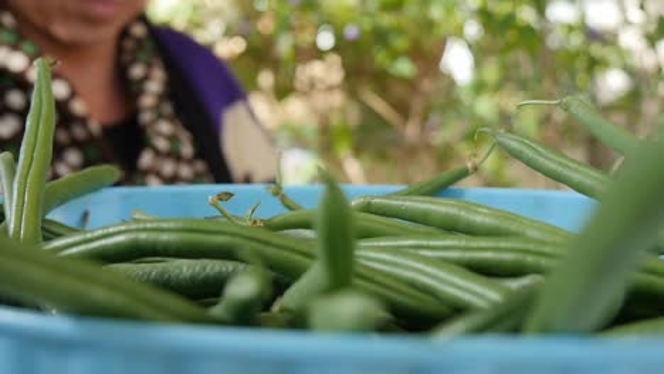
* **the green bean located at (229,248) distance from viewpoint (centimetres):** 40.1
* **measured depth of the spot at (44,267) (centimetres):** 36.3
* **farther object (the spot at (588,251) | the spot at (504,247)):** spot at (504,247)
* **the spot at (643,220) range from camera (centimetres):** 34.5
